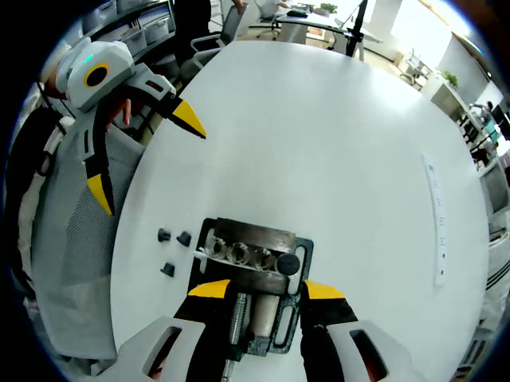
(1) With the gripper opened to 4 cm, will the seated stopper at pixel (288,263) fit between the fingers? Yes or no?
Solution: yes
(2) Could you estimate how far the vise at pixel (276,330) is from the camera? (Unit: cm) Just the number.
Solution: 15.3
